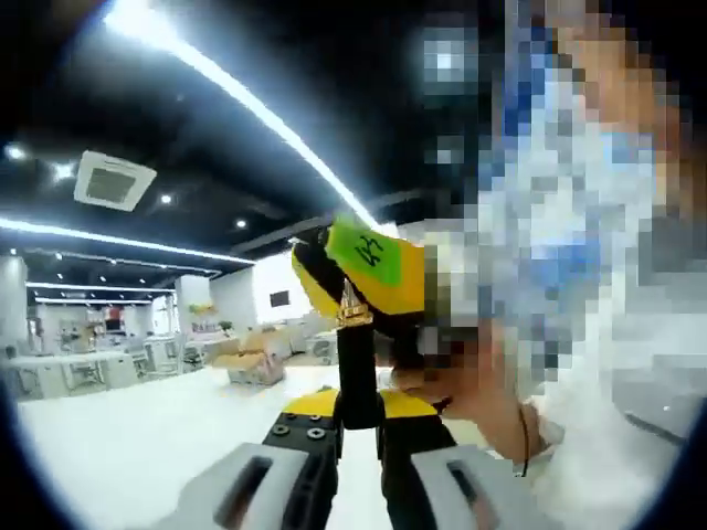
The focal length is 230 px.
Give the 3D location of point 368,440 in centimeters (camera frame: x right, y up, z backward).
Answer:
(1.8, -30.1, -36.0)

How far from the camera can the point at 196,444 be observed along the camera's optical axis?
312mm

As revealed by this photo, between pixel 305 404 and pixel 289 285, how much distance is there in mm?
6102

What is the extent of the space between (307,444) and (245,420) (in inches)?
22.31

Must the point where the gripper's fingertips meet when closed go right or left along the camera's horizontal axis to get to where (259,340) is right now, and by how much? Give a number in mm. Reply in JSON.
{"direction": "left", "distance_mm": 427}

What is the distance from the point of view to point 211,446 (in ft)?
1.04

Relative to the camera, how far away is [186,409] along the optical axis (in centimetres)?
49.6

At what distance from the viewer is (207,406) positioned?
53.7 cm

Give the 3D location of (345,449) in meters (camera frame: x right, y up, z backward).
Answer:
(-0.024, -0.306, -0.335)

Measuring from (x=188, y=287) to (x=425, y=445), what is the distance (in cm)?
563.8

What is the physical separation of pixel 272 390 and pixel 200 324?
452.4 centimetres

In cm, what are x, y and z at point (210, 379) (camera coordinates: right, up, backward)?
(-71.4, -48.2, -88.0)

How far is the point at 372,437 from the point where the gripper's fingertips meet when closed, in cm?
34.9

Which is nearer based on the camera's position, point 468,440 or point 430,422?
point 430,422

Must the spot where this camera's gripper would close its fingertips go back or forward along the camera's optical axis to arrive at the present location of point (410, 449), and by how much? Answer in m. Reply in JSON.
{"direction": "back", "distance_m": 0.057}

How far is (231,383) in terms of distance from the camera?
0.81m

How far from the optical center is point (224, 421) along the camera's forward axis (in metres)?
0.45

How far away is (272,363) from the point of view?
0.80 m

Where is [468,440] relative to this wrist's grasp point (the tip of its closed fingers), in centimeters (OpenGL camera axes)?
(18.3, -21.4, -15.9)

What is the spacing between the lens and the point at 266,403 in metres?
0.59

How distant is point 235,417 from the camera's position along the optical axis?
47.8cm

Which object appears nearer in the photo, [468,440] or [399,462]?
[399,462]

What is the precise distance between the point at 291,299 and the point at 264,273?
4.020 ft

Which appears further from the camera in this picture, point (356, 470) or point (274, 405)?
point (274, 405)

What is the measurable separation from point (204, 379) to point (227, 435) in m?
0.69

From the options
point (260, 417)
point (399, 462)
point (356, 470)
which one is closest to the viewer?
point (399, 462)

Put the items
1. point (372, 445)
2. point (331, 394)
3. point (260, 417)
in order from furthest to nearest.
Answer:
point (260, 417) → point (372, 445) → point (331, 394)
